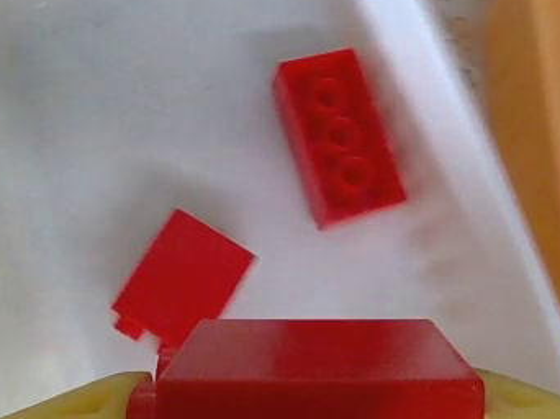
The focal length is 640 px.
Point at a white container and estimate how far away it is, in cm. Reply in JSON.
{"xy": [94, 12], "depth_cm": 25.4}
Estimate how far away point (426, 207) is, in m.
0.237
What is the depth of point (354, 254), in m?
0.249
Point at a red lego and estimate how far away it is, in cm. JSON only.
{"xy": [329, 115], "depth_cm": 24.0}
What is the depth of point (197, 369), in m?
0.079
